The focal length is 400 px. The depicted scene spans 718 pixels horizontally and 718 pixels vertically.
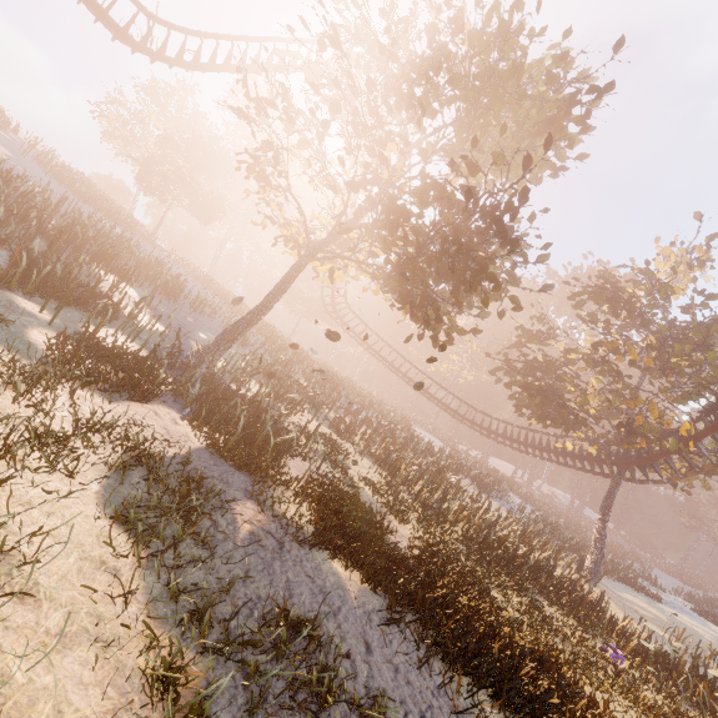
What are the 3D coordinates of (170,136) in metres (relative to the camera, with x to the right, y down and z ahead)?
(-17.74, -20.88, 36.62)

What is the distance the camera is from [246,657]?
4207mm

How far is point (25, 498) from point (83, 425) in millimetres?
2018

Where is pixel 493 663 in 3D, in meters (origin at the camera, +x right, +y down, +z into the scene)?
(2.21, 5.02, 6.73)

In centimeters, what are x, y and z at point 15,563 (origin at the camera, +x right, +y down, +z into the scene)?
(-315, 187, 358)

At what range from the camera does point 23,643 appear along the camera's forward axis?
3.04 meters

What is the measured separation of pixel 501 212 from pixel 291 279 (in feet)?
22.0

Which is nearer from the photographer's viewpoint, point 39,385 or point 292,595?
point 292,595

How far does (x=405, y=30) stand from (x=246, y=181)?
40734 mm

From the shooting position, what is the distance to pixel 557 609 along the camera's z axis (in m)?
14.7

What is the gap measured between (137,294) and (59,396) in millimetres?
11785

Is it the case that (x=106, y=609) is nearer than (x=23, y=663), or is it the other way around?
(x=23, y=663)

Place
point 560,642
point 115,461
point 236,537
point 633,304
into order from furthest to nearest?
point 633,304 → point 560,642 → point 236,537 → point 115,461

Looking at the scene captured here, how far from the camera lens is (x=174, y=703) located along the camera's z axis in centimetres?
315

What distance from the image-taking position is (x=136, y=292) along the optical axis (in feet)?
54.4

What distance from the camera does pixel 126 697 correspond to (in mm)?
3144

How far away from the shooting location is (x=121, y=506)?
16.9ft

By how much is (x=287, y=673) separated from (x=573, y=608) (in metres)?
16.4

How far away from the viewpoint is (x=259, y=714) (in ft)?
12.1

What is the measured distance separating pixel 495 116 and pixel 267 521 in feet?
43.9

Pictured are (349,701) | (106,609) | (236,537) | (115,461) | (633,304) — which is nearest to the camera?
(106,609)

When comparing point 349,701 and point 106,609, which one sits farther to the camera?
point 349,701

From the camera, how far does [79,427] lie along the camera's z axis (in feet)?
19.3
